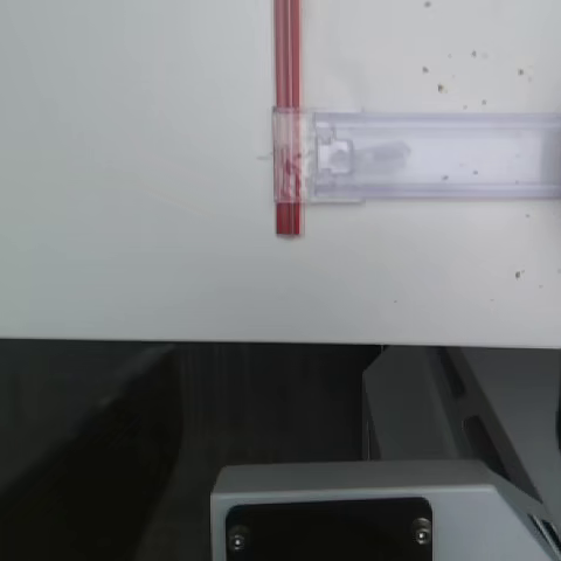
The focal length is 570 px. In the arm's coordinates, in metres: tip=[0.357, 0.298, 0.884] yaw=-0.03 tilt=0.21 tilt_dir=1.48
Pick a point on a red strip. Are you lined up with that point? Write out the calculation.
Red strip: at (291, 57)
Where the gripper would land: (362, 271)
Offset right in the image ≈ -0.029 m
Offset up in the image ≈ 0.088 m
Image right, in the arm's axes = (cos(yaw), sin(yaw)) = (cos(-0.03), sin(-0.03)) = (1.000, -0.030)
Image up, in the arm's axes = (-sin(yaw), cos(yaw)) = (0.030, 1.000)
Move = offset right · image right + offset up · image up = -0.029 · (1.000, -0.030) + 0.088 · (0.030, 1.000) = (-0.026, 0.089) m
New position = tip + move = (0.357, 0.298) + (-0.026, 0.089) = (0.331, 0.387) m
Distance to move = √((-0.026)² + 0.089²) = 0.093 m
Lined up (within 0.02 m)? 0.093 ≥ 0.02, so no
